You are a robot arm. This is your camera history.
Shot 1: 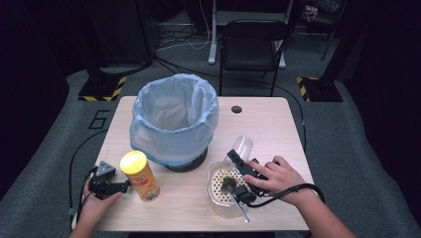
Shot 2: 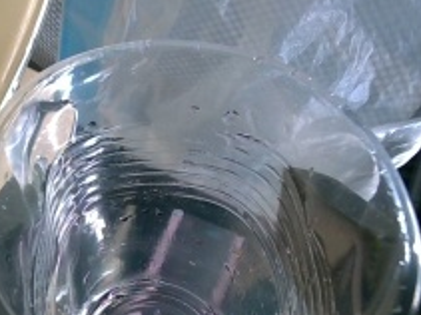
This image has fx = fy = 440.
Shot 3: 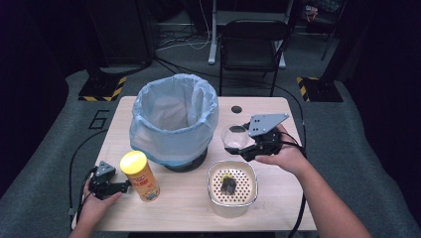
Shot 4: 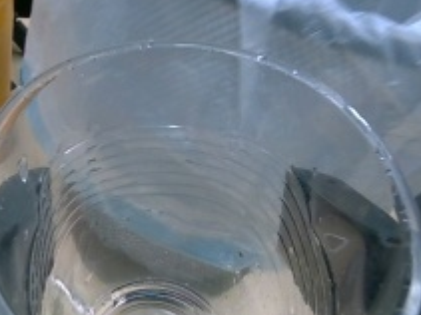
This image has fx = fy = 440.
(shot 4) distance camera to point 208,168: 15.6 centimeters
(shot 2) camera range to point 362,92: 18.4 centimeters
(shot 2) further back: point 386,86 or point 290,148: point 386,86
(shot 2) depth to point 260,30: 17.4 centimeters
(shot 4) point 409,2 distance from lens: 30.7 centimeters
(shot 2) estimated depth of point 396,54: 17.9 centimeters
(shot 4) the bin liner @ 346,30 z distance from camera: 15.0 centimeters
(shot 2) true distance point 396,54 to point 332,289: 11.0 centimeters
